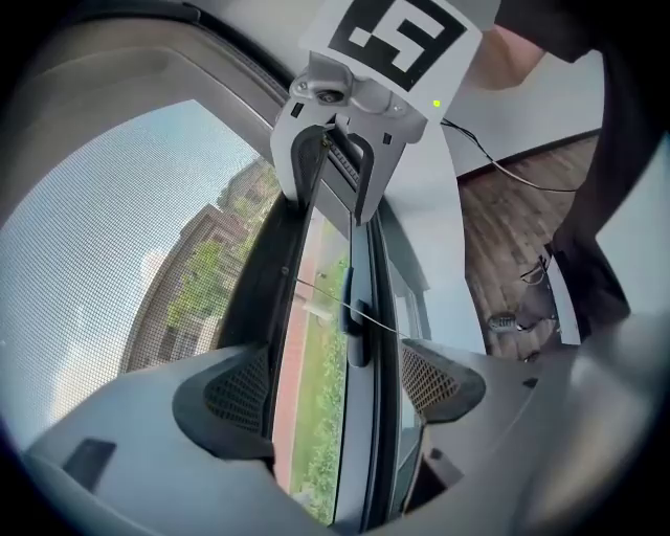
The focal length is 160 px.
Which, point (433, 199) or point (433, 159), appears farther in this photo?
point (433, 199)

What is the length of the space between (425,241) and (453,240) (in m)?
0.14

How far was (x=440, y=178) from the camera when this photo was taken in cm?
39.8

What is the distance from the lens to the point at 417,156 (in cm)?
36.0

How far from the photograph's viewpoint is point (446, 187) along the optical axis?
41.9 cm

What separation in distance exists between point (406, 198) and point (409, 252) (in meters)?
0.30

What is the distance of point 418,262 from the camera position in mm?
770

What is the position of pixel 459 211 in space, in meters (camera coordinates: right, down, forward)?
(0.464, -0.205, 0.483)

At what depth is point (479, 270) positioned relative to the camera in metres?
0.99

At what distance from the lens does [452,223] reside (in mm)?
533

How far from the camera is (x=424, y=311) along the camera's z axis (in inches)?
39.01

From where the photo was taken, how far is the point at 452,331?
82.0 centimetres

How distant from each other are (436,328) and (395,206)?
847mm

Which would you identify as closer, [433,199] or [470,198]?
[433,199]

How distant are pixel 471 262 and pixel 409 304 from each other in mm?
671

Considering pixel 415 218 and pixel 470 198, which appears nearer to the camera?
pixel 415 218

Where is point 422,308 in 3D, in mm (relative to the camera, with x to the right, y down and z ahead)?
(618, 289, 1008)

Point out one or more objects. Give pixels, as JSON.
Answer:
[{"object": "screen bar", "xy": [267, 283]}]
